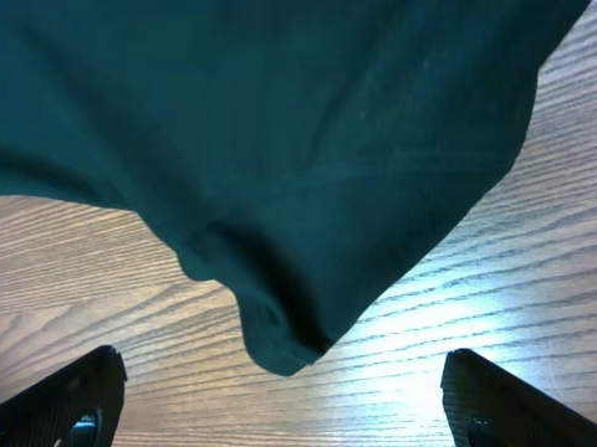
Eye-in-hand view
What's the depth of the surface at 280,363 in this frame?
21.7 centimeters
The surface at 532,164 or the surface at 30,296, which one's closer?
the surface at 532,164
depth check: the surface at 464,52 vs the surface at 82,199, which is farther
the surface at 82,199
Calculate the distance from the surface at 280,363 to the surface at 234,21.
17.8 centimeters
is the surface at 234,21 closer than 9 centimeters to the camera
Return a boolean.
false
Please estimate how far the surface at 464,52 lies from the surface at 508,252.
9.4 centimeters
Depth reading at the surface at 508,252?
19.4 centimeters
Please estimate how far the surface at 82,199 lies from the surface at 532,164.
26.3 centimeters
